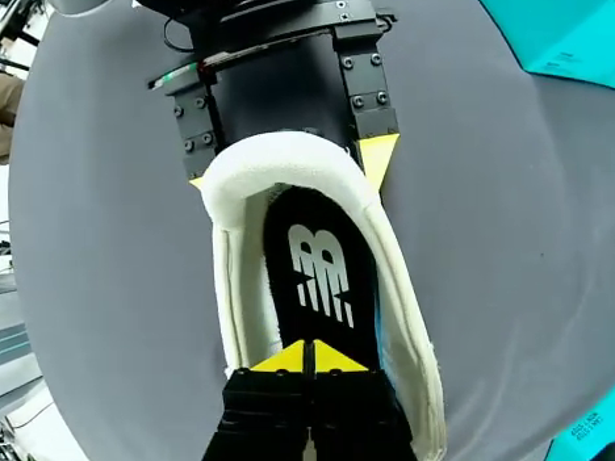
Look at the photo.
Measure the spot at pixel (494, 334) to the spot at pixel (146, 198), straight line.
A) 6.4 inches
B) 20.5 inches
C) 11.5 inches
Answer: C) 11.5 inches
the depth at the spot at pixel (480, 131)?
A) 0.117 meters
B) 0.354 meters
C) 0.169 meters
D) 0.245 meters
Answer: C) 0.169 meters
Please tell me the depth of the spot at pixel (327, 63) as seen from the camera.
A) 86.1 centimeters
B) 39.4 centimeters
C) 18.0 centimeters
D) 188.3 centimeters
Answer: C) 18.0 centimeters
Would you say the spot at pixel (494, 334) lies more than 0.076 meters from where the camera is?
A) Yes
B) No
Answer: A) Yes
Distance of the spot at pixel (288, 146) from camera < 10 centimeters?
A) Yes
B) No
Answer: A) Yes
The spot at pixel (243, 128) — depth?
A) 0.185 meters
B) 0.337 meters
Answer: A) 0.185 meters
